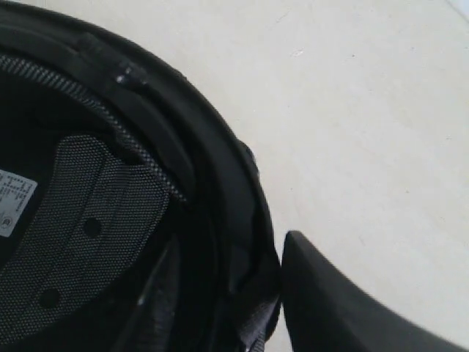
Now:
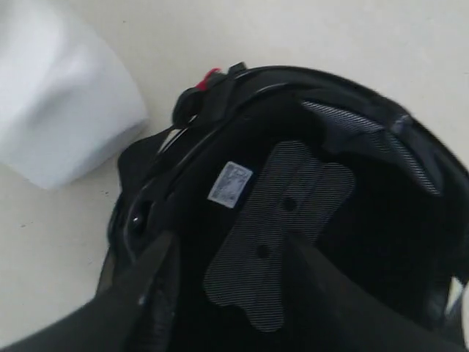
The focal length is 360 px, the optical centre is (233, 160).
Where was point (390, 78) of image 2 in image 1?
[256, 62]
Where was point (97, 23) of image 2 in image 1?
out of view
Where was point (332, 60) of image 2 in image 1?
[183, 39]
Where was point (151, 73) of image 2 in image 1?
out of view
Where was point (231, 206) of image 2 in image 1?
[6, 234]
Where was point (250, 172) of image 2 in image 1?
[34, 183]
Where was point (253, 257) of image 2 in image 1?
[36, 308]
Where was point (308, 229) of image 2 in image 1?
[117, 263]
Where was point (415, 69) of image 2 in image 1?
[287, 52]
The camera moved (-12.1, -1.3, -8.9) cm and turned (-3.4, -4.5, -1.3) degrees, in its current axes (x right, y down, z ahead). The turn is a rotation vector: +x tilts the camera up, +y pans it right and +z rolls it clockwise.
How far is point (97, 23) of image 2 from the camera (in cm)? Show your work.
In image 1: out of view, so can't triangulate
Estimated depth ≈ 37.7 cm
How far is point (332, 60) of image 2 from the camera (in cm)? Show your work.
In image 1: (183, 39)
Lens distortion: small
With the camera's turn undone = (183, 39) rotated by (3.4, 4.5, 1.3) degrees = (214, 15)
Parallax in x = 214 - 332 = -118 px
Pixels from centre = 214 - 233 = -19 px
Depth = (focal length * move right - pixels from centre * move ahead) / parallax = (360 * (-12.1) - (-19) * (-8.9)) / (-118) = (-4356 - 169.1) / (-118) = -4525.1 / (-118) = 38.3 cm
